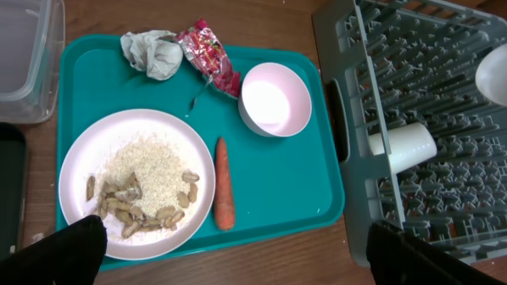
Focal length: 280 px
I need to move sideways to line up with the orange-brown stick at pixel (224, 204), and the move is 1.8 centimeters to the left.
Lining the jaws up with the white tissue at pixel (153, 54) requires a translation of 11.0 centimeters to the left and 0.6 centimeters up.
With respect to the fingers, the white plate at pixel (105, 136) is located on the left.
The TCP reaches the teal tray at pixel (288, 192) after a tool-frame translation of 8.2 centimeters to the right, 20.6 centimeters down and 28.3 centimeters forward.
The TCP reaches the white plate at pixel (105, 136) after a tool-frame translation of 16.8 centimeters to the left, 8.6 centimeters down and 24.1 centimeters forward.
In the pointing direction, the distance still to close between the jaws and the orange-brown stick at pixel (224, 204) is 22.1 centimeters.
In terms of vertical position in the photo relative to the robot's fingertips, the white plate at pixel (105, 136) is further up.
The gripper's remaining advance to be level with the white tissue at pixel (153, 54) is 29.7 centimeters.
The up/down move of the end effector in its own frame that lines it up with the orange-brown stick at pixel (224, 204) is 17.9 centimeters down.
